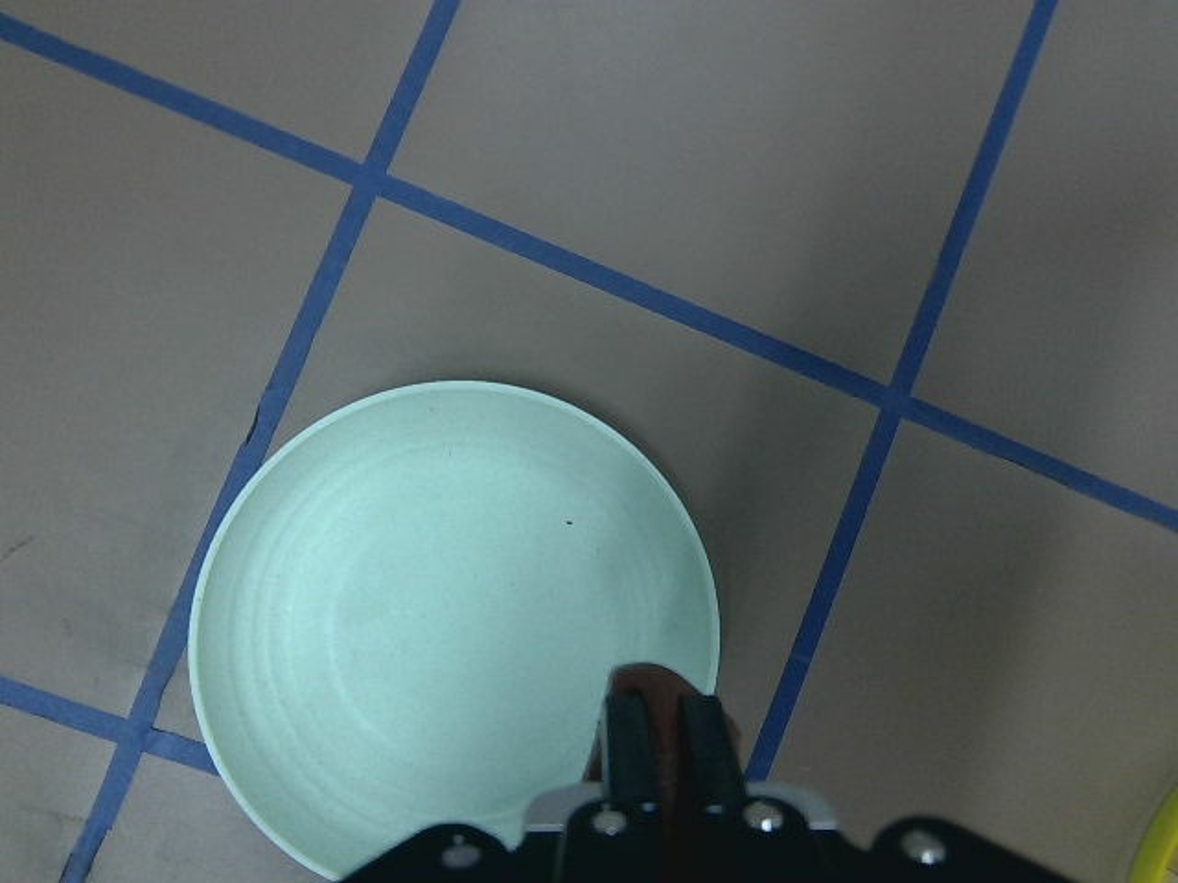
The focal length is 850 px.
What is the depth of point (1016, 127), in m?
0.381
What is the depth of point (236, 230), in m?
0.344
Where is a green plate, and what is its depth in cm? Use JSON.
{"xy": [431, 578], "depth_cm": 34.5}
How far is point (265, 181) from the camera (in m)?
0.345
